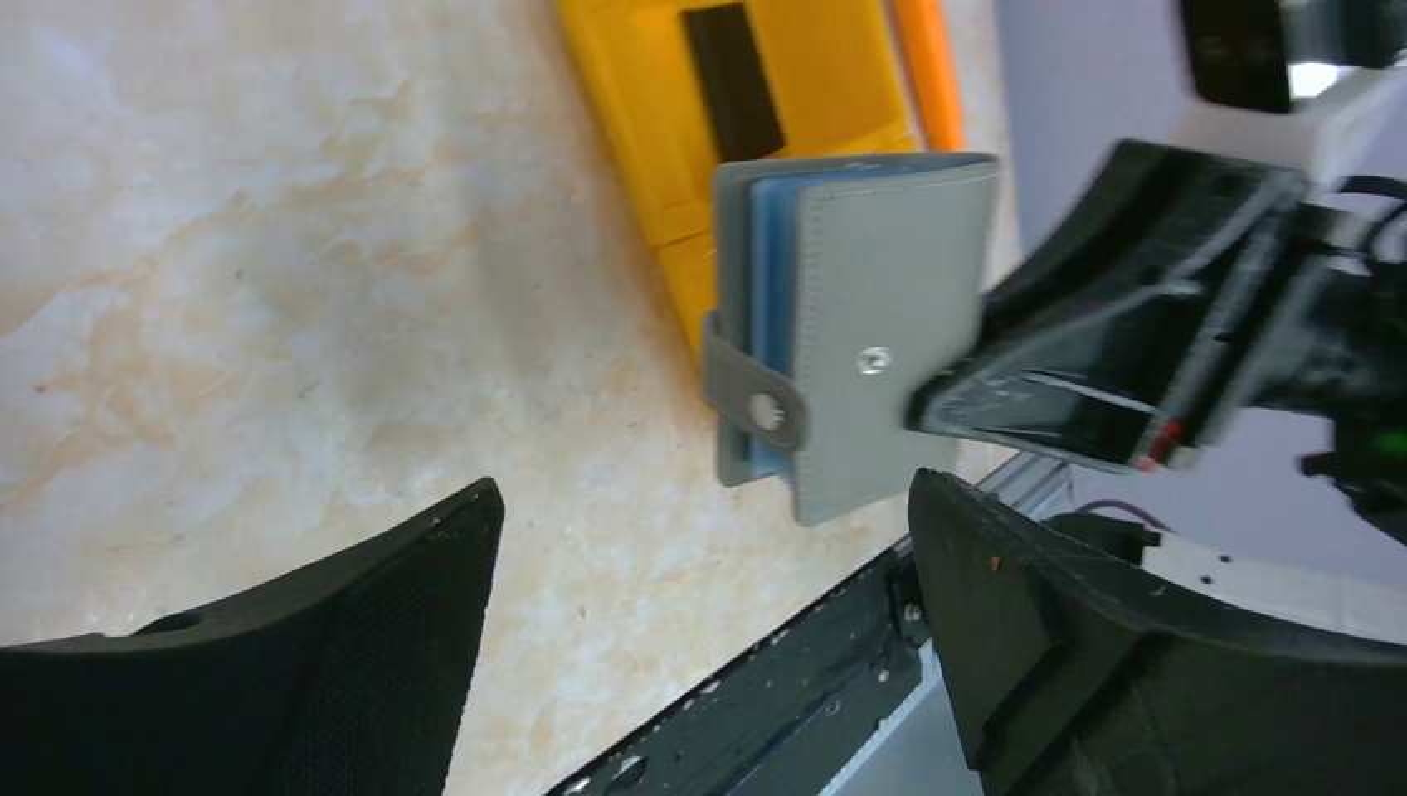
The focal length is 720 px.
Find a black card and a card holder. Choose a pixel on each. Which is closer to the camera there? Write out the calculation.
Black card: at (729, 75), depth ≈ 41.3 cm
Card holder: at (880, 334), depth ≈ 20.3 cm
Comparison: 20.3 < 41.3
Answer: card holder
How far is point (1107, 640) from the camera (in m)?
0.077
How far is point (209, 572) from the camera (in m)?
0.234
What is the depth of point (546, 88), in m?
0.332
